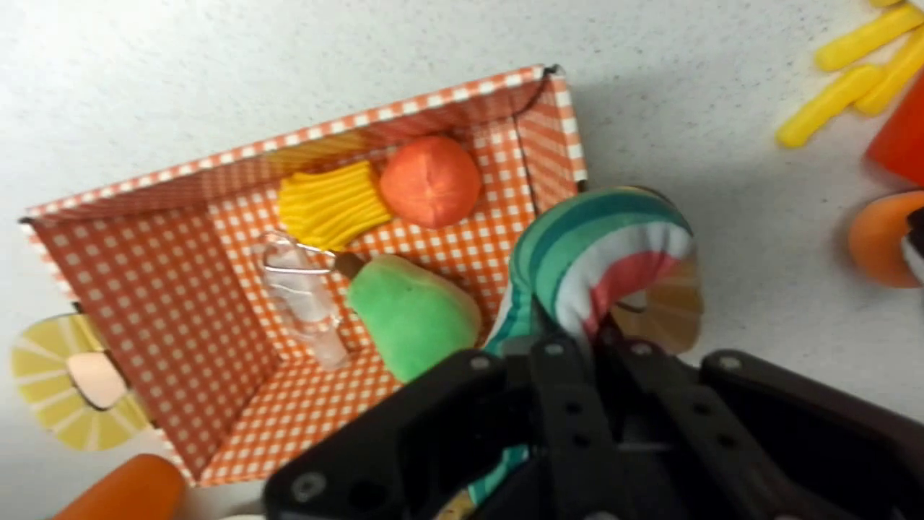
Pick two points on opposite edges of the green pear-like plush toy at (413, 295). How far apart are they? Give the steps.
Actual span: about 5.2 cm
Opposite edges: (365, 325), (443, 278)
Span in pixels = sqrt((443 - 365)^2 + (325 - 278)^2) = 91 px
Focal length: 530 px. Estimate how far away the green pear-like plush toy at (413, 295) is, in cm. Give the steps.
Depth = focal length * actual span / span in pixels = 530 * 5.2 / 91 = 30.3 cm
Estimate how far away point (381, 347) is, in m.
0.30
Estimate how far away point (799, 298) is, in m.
0.33
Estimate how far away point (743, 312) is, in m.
0.34
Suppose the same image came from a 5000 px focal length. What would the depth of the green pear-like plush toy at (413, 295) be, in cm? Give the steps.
Depth = focal length * actual span / span in pixels = 5000 * 5.2 / 91 = 285.7 cm
